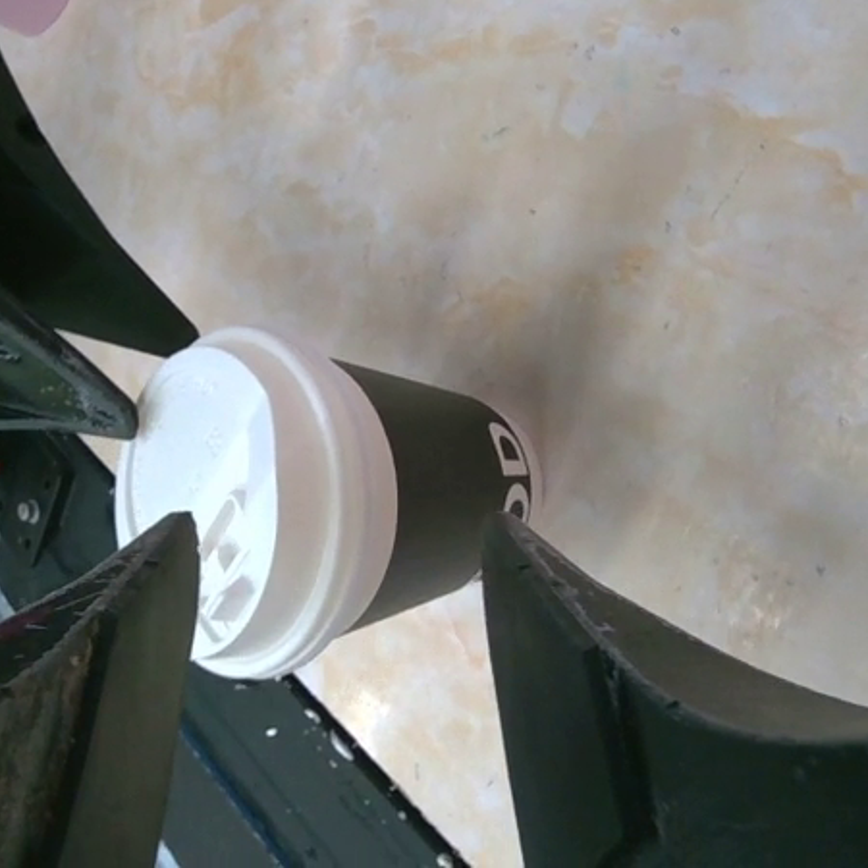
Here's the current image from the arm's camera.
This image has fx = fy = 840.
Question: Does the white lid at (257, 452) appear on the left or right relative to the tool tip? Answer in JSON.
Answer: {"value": "left"}

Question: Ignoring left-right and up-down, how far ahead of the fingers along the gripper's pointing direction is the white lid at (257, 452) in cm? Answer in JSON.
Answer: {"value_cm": 3.6}

